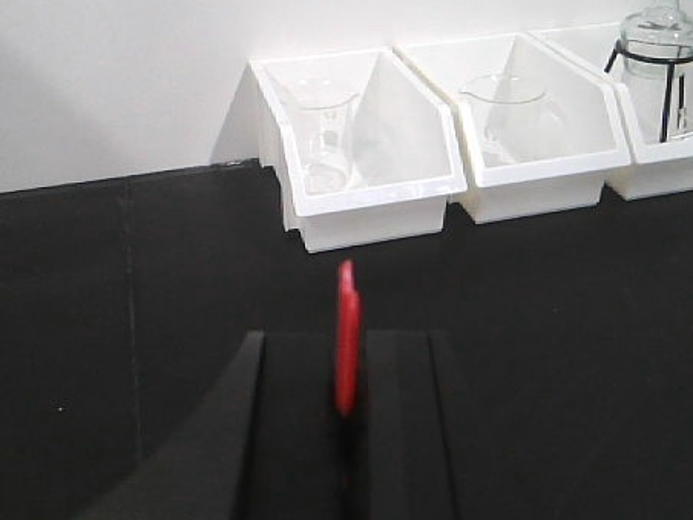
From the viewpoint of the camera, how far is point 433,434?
0.305ft

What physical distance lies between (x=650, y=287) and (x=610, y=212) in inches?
4.60

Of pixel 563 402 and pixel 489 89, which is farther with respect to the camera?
pixel 489 89

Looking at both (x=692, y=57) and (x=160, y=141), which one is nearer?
(x=692, y=57)

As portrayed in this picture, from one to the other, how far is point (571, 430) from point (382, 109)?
0.41m

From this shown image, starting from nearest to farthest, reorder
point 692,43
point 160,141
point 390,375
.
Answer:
point 390,375 → point 692,43 → point 160,141

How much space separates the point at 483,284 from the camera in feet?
2.03

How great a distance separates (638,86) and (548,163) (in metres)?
0.15

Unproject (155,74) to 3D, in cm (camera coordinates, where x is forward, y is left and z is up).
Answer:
(74.4, 19.1, 18.5)

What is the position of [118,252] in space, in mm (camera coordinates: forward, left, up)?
(669, 200, 7)

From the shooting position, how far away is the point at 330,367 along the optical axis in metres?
0.11

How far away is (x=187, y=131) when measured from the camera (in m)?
0.79

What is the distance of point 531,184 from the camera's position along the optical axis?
2.221ft

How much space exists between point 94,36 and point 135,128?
0.331 feet

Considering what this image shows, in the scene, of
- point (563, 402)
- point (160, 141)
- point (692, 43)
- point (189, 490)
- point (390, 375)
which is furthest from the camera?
point (160, 141)

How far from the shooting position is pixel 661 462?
1.543 ft

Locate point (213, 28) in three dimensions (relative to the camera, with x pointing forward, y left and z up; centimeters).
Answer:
(73.5, 13.2, 23.0)

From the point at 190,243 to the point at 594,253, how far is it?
353mm

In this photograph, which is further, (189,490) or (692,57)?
(692,57)

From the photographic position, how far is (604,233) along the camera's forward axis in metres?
0.68

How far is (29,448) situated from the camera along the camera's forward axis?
0.49 m

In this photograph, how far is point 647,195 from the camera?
0.73m

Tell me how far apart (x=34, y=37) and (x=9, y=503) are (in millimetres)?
433
